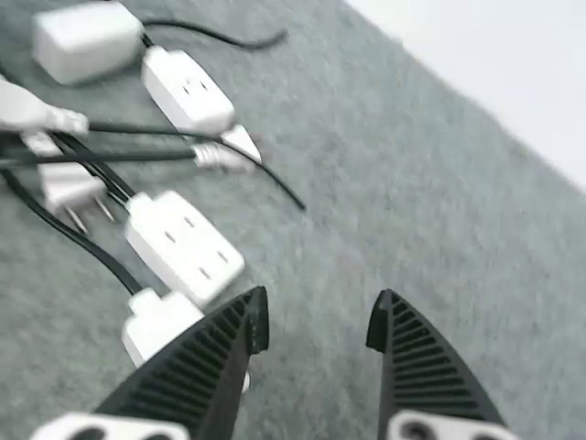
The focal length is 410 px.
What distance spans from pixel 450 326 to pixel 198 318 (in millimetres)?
167

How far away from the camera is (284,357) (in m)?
0.207

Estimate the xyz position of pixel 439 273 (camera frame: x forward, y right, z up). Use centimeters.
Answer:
(28.4, 9.4, -3.7)

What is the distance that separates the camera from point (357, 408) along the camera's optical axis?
21.3 cm

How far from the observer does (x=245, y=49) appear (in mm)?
297

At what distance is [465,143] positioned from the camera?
37.5cm

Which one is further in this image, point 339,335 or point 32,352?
point 339,335

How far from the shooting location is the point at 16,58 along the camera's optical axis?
21.2 cm

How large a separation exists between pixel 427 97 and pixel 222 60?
196mm

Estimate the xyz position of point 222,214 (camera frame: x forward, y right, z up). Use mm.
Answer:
(227, -44, 3)

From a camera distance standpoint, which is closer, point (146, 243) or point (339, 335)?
point (146, 243)

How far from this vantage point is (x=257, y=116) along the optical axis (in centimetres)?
27.2

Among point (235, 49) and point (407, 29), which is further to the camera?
point (407, 29)

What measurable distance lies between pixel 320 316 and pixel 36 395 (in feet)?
0.433

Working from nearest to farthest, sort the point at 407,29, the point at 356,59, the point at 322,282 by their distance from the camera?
the point at 322,282 → the point at 356,59 → the point at 407,29

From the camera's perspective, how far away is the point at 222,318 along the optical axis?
111 mm

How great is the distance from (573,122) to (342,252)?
303mm

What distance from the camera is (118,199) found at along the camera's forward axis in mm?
203

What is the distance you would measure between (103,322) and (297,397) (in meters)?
0.096

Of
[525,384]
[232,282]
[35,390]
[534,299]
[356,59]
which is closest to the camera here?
[35,390]

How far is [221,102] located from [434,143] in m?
0.196

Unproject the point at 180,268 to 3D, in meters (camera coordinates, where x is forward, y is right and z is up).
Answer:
(0.182, -0.054, -0.021)

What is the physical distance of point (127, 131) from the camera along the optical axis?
0.220 m
